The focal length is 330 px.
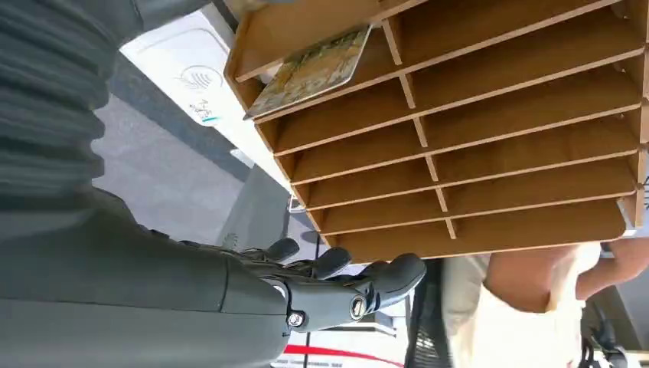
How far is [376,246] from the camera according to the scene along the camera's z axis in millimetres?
265

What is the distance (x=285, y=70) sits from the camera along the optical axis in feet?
0.586

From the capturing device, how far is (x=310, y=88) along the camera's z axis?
5.40 inches

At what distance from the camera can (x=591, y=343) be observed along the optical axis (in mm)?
1623

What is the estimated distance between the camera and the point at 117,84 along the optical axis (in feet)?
4.549
